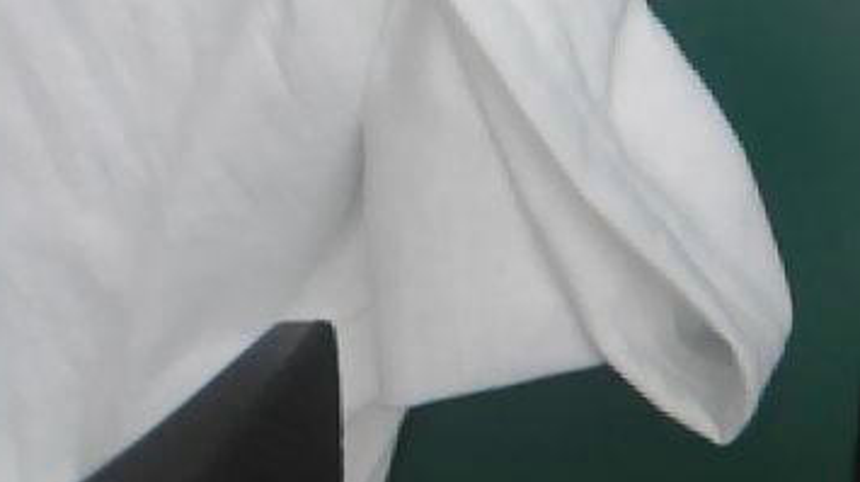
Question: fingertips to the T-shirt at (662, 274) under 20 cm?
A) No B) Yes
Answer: B

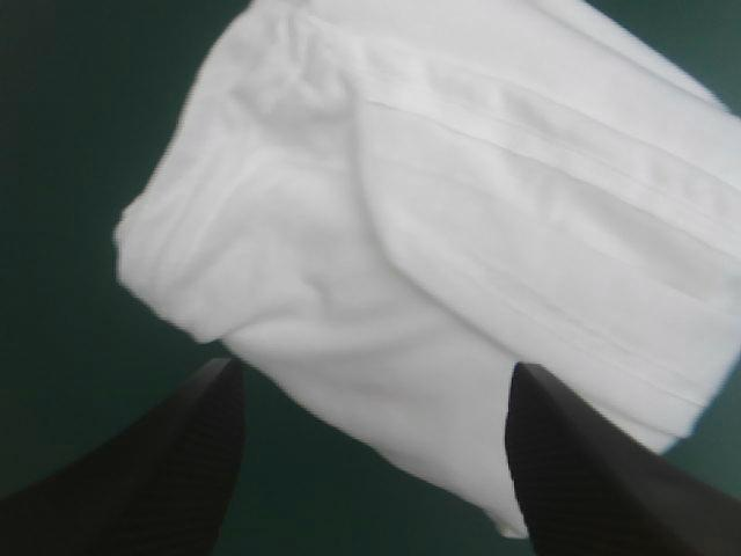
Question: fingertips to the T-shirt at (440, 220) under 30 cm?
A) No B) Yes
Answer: B

